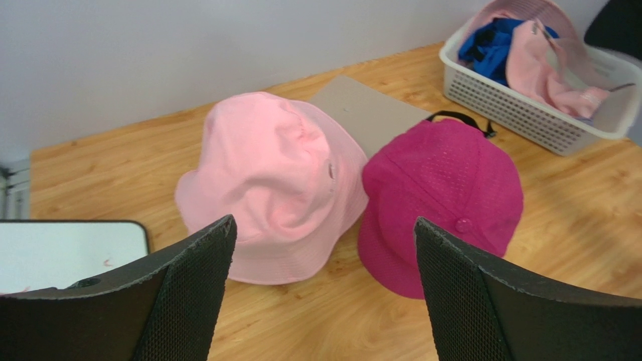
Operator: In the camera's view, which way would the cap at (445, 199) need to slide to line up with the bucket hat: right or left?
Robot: Left
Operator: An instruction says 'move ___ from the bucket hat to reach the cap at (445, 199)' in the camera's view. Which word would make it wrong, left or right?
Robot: Left
